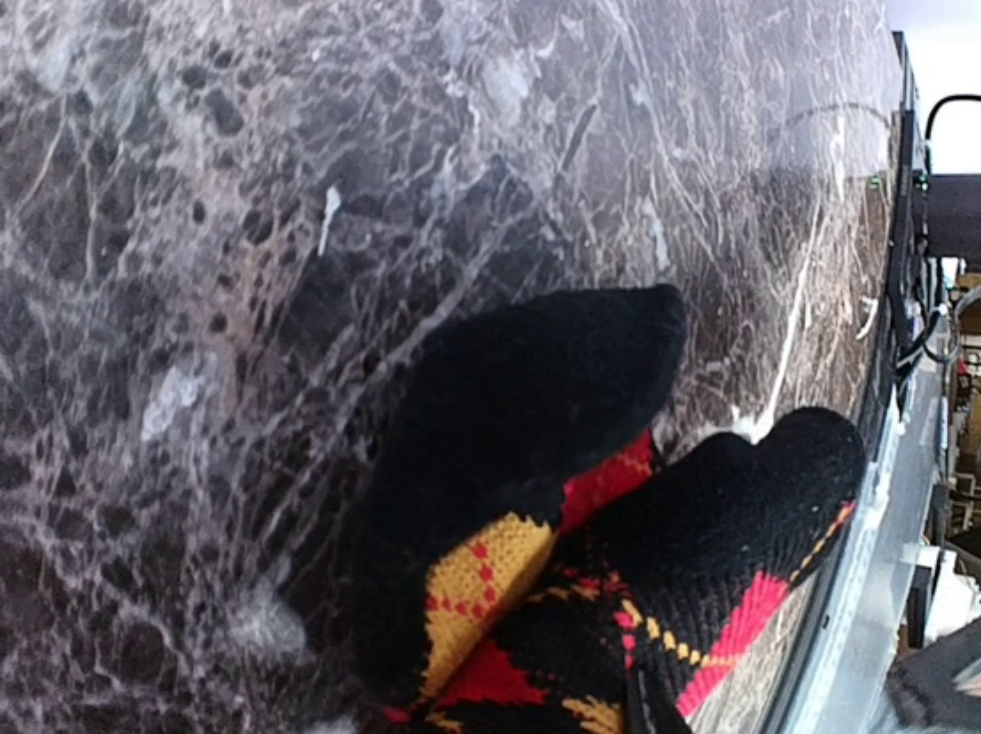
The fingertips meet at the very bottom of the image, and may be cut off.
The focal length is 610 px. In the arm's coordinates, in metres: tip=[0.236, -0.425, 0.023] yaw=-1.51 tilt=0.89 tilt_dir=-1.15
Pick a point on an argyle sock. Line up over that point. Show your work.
Argyle sock: pixel (667, 584)
Where the gripper would land: (511, 672)
Error right in the image ≈ 0.008 m
Error up in the image ≈ 0.024 m
Image right, in the arm's axes = (cos(yaw), sin(yaw)) = (cos(-1.51), sin(-1.51)) = (0.061, -0.998)
Image up, in the arm's axes = (-sin(yaw), cos(yaw)) = (0.998, 0.061)
Move = error right * image right + error up * image up = 0.008 * (0.061, -0.998) + 0.024 * (0.998, 0.061) = (0.024, -0.007) m
New position = tip + move = (0.236, -0.425) + (0.024, -0.007) = (0.260, -0.432) m
Distance to move = sqrt(0.024^2 + (-0.007)^2) = 0.025 m
Lined up before the move (within 0.02 m)? 0.025 >= 0.02, so no
